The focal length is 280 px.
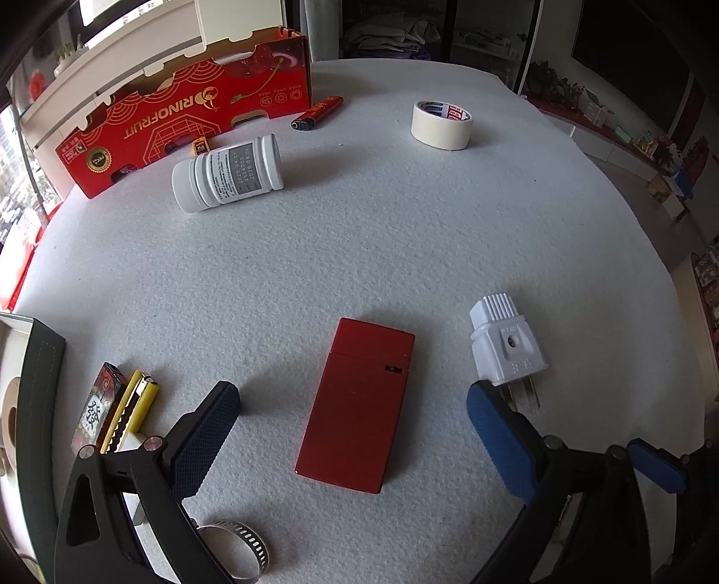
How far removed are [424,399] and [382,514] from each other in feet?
0.175

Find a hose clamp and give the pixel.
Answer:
(241, 550)

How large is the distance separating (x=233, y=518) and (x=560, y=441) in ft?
0.427

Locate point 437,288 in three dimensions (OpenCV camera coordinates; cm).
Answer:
(4.3, -0.9, 13.6)

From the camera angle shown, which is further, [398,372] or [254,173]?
[254,173]

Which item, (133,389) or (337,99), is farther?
(337,99)

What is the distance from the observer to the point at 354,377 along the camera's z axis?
0.107 meters

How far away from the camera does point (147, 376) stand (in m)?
0.108

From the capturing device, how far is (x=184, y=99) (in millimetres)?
168

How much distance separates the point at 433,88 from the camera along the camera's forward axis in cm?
27.8

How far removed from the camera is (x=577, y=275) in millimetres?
141

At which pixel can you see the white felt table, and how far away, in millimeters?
(382, 233), 152 millimeters

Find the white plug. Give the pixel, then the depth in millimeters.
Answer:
(506,343), 105 millimeters

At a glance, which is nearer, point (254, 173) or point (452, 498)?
point (452, 498)

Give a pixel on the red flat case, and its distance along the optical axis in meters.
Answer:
(357, 404), 0.102 meters

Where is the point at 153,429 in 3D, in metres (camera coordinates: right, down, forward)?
(-0.100, 0.061, 0.101)

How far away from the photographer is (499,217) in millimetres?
161

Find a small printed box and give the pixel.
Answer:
(97,407)

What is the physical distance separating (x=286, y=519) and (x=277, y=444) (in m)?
0.035

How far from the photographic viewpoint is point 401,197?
16.7 centimetres

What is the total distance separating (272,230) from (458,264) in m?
0.108

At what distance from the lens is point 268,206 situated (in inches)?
6.44

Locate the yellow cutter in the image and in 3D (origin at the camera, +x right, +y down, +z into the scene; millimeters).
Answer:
(130,411), at (-112, 53, 99)
